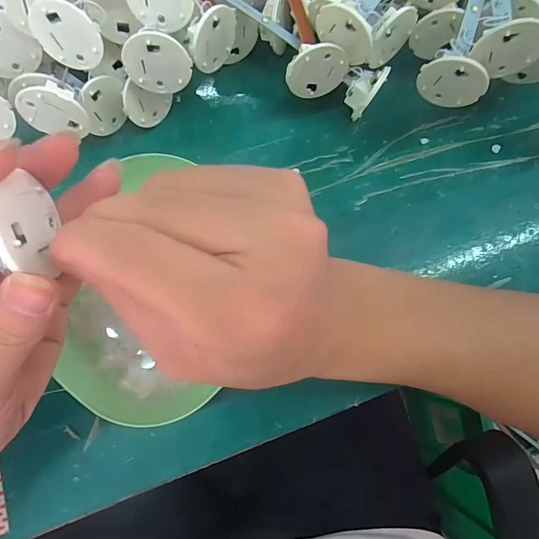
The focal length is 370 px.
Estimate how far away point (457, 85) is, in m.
0.217
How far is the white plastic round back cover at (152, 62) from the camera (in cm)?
21.8
